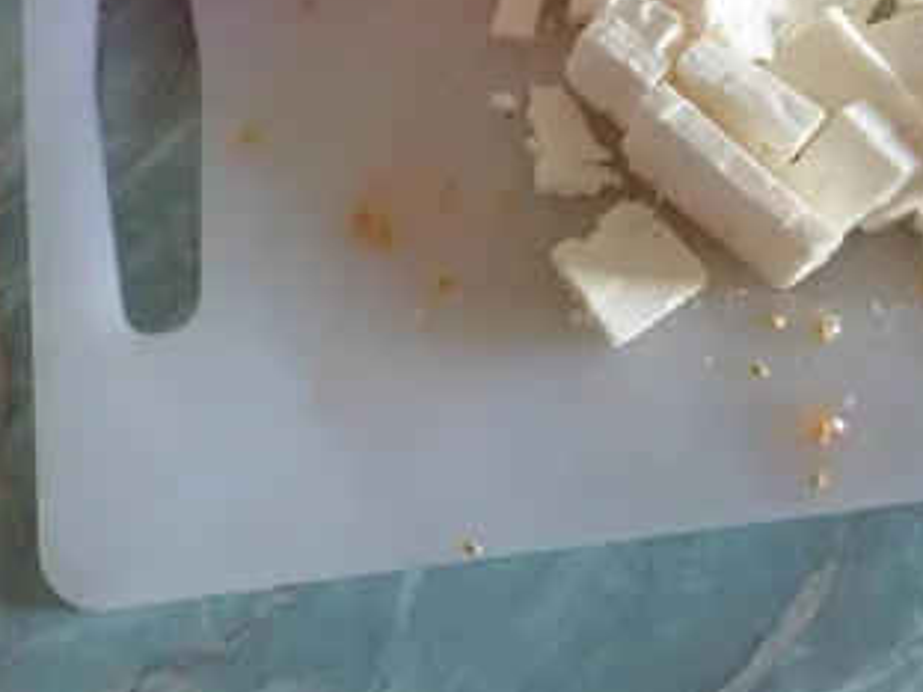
**Question:** What depth would a depth sensor at the camera report for the white cheese pile near <832, 34>, in inches? Number only.
**Answer:** 22.0

**Question:** So how far is the diced feta cheese near <725, 191> from the cheese cube near <874, 84>, in inches? Number only.
**Answer:** 1.6

**Question:** Need depth of the cheese cube near <874, 84> from the camera. In inches, please. Number only.
**Answer:** 21.9

